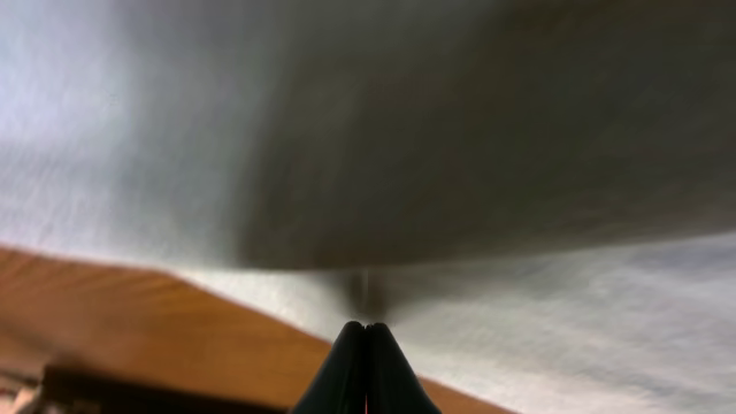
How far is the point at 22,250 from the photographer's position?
14.9cm

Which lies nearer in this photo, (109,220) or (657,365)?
(657,365)

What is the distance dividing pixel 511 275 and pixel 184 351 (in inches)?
6.69

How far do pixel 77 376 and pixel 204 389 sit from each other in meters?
0.210

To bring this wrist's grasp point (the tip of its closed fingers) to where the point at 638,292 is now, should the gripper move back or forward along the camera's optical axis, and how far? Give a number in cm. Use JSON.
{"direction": "back", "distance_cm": 2.5}

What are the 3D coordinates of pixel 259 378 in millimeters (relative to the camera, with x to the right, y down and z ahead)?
(-50, 83, 178)

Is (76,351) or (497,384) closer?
(497,384)

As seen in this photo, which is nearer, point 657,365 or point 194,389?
point 657,365

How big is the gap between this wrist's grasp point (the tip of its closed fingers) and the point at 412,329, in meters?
0.016

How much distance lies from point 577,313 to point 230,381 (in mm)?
181

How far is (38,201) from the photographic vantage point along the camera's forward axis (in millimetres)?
116

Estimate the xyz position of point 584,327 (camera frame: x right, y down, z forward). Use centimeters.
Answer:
(4.8, 2.7, 8.1)

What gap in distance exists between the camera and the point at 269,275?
105 mm

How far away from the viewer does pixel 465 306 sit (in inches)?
3.49

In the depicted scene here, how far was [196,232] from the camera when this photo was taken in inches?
3.99

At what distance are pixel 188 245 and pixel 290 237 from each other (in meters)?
0.037

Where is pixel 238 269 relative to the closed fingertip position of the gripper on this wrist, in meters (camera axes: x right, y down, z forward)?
(-0.036, -0.016, 0.014)

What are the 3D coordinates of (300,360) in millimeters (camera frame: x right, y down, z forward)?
(-25, 60, 144)

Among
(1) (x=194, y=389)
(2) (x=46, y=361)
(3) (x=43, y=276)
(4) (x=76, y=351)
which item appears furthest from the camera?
(2) (x=46, y=361)

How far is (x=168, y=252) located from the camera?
11.4cm

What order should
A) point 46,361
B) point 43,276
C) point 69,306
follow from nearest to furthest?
point 43,276, point 69,306, point 46,361

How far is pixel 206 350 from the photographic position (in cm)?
17.1

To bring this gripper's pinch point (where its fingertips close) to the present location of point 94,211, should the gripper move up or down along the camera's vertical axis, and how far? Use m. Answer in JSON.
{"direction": "up", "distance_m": 0.033}

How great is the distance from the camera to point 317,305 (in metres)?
0.108

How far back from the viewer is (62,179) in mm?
103

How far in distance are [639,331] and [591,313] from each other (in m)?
0.010

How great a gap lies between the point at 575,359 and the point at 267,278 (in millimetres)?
83
